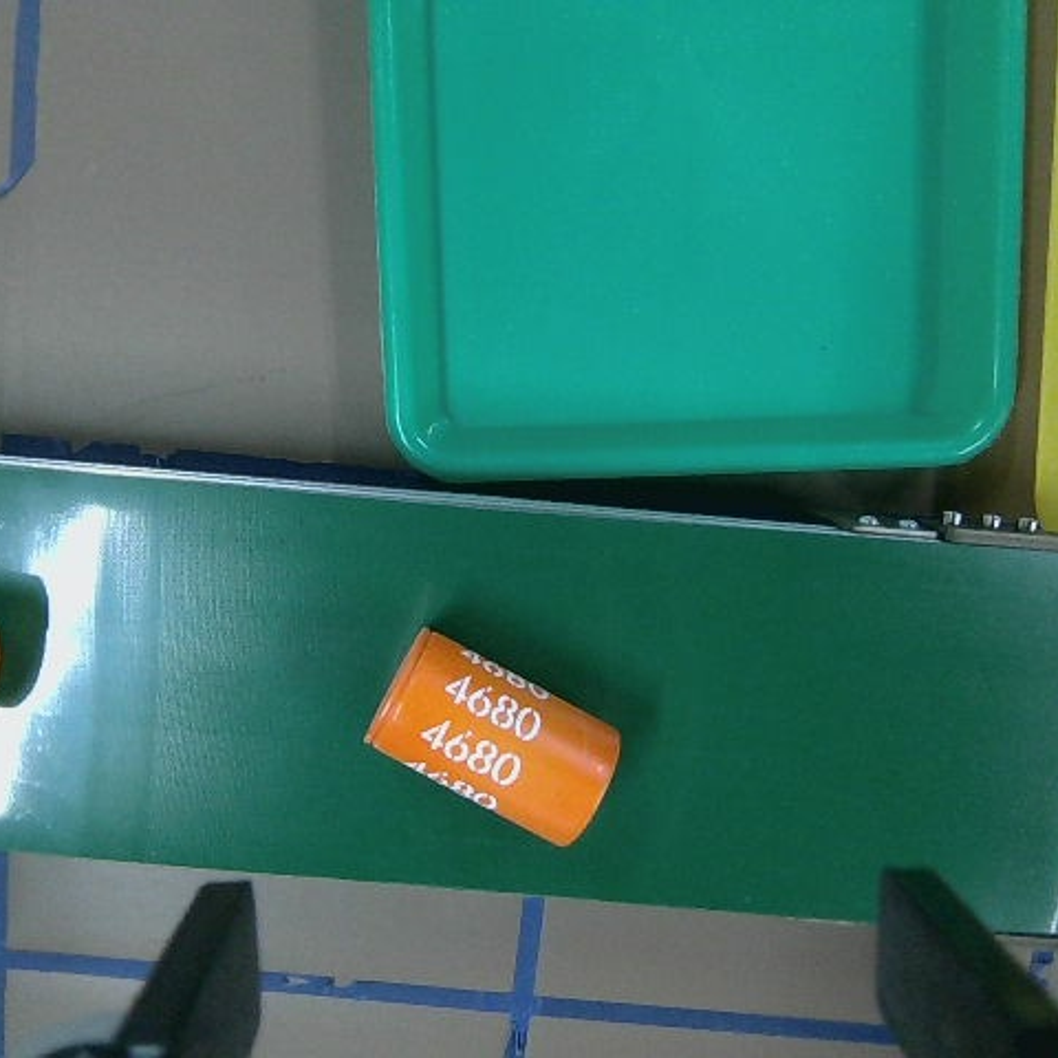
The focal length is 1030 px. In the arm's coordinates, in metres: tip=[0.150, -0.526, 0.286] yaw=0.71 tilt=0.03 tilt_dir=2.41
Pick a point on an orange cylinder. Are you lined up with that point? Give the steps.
Orange cylinder: pixel (459, 717)
Where the gripper would land: (522, 637)
Offset right in the image ≈ -0.023 m
Offset up in the image ≈ -0.024 m
Image right, in the arm's axes = (cos(yaw), sin(yaw)) = (cos(0.71), sin(0.71)) = (0.758, 0.652)
Image up, in the arm's axes = (-sin(yaw), cos(yaw)) = (-0.652, 0.758)
Move = offset right · image right + offset up · image up = -0.023 · (0.758, 0.652) + (-0.024) · (-0.652, 0.758) = (-0.002, -0.033) m
New position = tip + move = (0.150, -0.526) + (-0.002, -0.033) = (0.148, -0.559) m
Length of the move = √((-0.002)² + (-0.033)²) = 0.033 m
Lined up (within 0.02 m)? 0.033 ≥ 0.02, so no
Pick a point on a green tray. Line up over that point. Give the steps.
Green tray: pixel (693, 236)
Where the gripper would land: (522, 637)
Offset right in the image ≈ 0.075 m
Offset up in the image ≈ 0.155 m
Image right, in the arm's axes = (cos(yaw), sin(yaw)) = (cos(0.71), sin(0.71)) = (0.758, 0.652)
Image up, in the arm's axes = (-sin(yaw), cos(yaw)) = (-0.652, 0.758)
Move = offset right · image right + offset up · image up = 0.075 · (0.758, 0.652) + 0.155 · (-0.652, 0.758) = (-0.044, 0.166) m
New position = tip + move = (0.150, -0.526) + (-0.044, 0.166) = (0.106, -0.360) m
Length of the move = √((-0.044)² + 0.166²) = 0.172 m
Lined up to begin with (within 0.02 m)? 0.172 ≥ 0.02, so no
